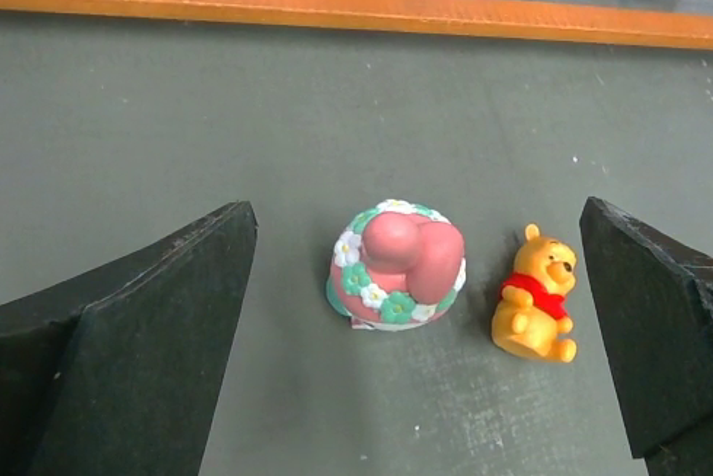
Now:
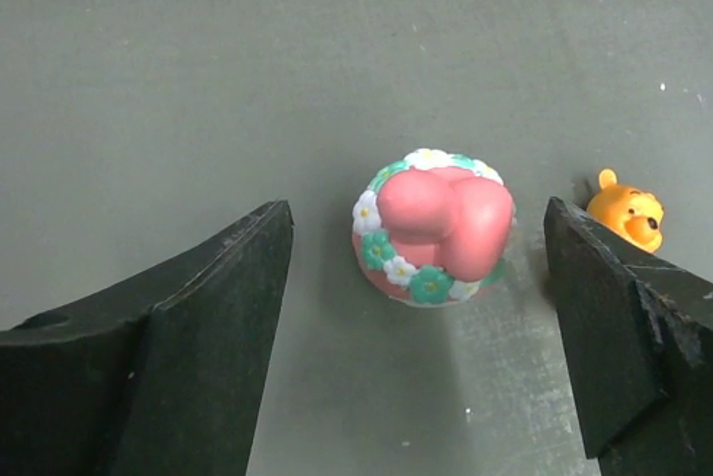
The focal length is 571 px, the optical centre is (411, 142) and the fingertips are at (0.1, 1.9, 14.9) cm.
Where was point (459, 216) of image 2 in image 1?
[423, 250]
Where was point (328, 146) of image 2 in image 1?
[300, 197]
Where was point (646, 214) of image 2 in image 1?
[563, 260]
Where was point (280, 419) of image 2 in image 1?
[249, 435]
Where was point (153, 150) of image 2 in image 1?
[146, 195]
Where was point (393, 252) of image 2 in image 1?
[369, 280]
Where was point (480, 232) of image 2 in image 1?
[440, 263]
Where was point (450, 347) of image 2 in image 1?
[402, 371]
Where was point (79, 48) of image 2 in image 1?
[82, 103]
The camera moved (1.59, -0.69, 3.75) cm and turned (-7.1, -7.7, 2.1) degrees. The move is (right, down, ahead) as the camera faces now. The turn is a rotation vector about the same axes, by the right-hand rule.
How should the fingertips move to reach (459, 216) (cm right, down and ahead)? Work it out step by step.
In image 1: (423, 250)
Lens distortion: small
Corrected for the turn = (423, 250) rotated by (7.1, 7.7, -2.1) degrees = (502, 177)
Disparity in x = 502 - 459 = 43 px
Pixels from centre = 502 - 411 = 91 px
Depth = (focal length * move right - pixels from centre * move ahead) / disparity = (571 * 1.59 - 91 * 3.75) / 43 = (907.89 - 341.25) / 43 = 566.64 / 43 = 13.2 cm
Right of the camera = (x - centre x) * depth / focal length = (459 - 411) * 13.2 / 571 = 1.1 cm
Down from the camera = (y - centre y) * depth / focal length = (216 - 142) * 13.2 / 571 = 1.7 cm
From the fingertips = (right, down, depth) - fingertips = (1.1, 1.7, 13.2) - (0.1, 1.9, 14.9) = (1.0, -0.2, -1.7) cm
If I closed now, would that point be between the fingertips? maybe
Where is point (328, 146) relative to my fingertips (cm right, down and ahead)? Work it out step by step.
In image 1: (300, 197)
Lens distortion: small
Corrected for the turn = (300, 197) rotated by (7.1, 7.7, -2.1) degrees = (379, 128)
Disparity in x = 379 - 328 = 51 px
Pixels from centre = 379 - 411 = -32 px
Depth = (focal length * move right - pixels from centre * move ahead) / disparity = (571 * 1.59 - (-32) * 3.75) / 51 = (907.89 - (-120)) / 51 = 1027.89 / 51 = 20.2 cm
Right of the camera = (x - centre x) * depth / focal length = (328 - 411) * 20.2 / 571 = -2.9 cm
Down from the camera = (y - centre y) * depth / focal length = (146 - 142) * 20.2 / 571 = 0.1 cm
From the fingertips = (right, down, depth) - fingertips = (-2.9, 0.1, 20.2) - (0.1, 1.9, 14.9) = (-3.0, -1.8, 5.3) cm
If I closed now, would that point be between the fingertips? no
